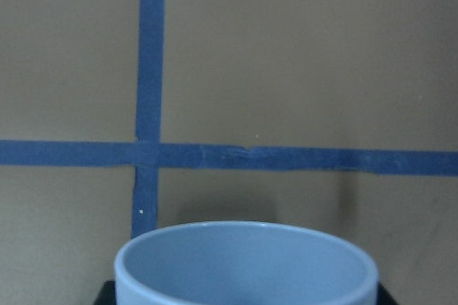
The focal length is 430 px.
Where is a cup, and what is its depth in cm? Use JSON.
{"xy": [217, 289], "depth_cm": 14.7}
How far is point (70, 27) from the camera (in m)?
0.17
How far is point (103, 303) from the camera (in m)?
0.12
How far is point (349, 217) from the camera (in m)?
0.17
